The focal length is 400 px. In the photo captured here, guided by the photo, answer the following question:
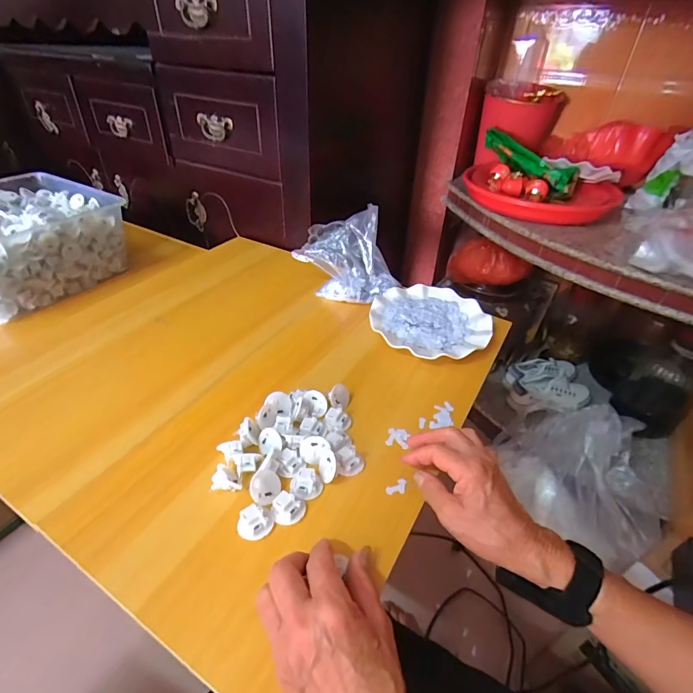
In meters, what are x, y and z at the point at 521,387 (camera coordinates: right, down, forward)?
(0.489, 0.115, 1.127)

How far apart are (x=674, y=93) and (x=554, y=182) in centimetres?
43.3

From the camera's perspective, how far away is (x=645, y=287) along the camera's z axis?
72.4 cm

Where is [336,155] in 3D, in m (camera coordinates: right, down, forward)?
(-0.026, -0.506, 1.066)

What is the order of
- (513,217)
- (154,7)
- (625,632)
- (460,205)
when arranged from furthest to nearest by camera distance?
(460,205) → (513,217) → (154,7) → (625,632)

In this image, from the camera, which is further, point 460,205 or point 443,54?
point 460,205

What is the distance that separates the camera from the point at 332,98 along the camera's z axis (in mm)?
1018

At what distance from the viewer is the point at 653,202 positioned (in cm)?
96.1

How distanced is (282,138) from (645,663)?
819 millimetres

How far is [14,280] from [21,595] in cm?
63.3

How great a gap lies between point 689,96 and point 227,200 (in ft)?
3.81

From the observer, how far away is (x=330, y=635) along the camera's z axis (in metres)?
0.26

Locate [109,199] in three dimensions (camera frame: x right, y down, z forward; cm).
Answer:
(-46.7, -29.0, 79.4)

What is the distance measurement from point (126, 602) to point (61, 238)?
62.3 centimetres

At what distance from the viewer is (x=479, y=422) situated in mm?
1137

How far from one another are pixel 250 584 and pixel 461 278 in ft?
3.08

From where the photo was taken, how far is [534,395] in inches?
45.02

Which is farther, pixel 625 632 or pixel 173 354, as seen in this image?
pixel 173 354

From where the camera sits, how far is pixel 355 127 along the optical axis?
1.09m

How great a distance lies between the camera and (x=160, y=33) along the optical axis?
0.74 m

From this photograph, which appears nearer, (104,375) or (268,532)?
(268,532)

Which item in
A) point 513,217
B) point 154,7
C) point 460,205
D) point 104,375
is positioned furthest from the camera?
point 460,205

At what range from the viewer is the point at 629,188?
40.78 inches
